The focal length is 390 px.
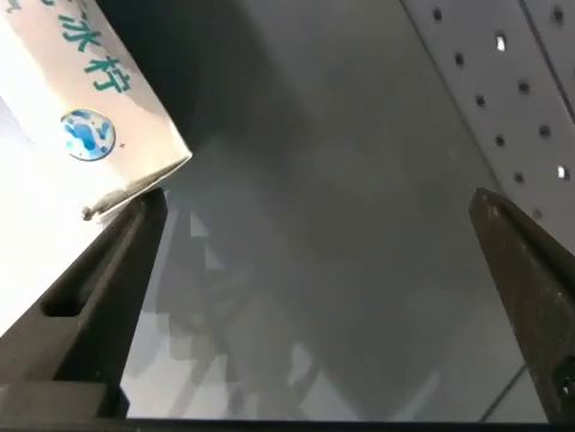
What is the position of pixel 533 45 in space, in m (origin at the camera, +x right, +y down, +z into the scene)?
(0.105, -0.073, 0.168)

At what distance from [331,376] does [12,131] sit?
0.558ft

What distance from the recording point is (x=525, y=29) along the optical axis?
0.167 m

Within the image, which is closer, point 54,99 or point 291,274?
point 54,99

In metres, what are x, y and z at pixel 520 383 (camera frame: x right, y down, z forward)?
(0.147, 0.106, 0.249)

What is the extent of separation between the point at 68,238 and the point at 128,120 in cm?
6.2

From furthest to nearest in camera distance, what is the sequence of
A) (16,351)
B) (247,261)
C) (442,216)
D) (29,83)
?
1. (442,216)
2. (247,261)
3. (29,83)
4. (16,351)

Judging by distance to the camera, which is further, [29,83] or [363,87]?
[363,87]

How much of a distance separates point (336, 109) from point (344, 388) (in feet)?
0.453

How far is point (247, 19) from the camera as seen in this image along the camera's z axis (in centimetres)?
18.0

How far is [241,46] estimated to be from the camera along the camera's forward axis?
0.178 metres

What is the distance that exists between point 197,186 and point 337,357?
10.6 centimetres

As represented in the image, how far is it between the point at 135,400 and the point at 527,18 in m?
0.222

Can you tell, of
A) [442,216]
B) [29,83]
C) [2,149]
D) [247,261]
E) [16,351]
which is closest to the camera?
[16,351]

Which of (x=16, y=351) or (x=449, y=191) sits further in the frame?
(x=449, y=191)

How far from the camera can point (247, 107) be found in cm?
17.8

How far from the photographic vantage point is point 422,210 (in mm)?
219

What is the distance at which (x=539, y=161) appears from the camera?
19.8cm

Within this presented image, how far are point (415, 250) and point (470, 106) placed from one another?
0.081 metres

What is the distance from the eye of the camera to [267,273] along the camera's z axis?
0.180 meters

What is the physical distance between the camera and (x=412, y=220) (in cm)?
21.6

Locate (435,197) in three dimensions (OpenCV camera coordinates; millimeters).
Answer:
(83, -10, 223)

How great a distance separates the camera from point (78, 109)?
10.5 centimetres
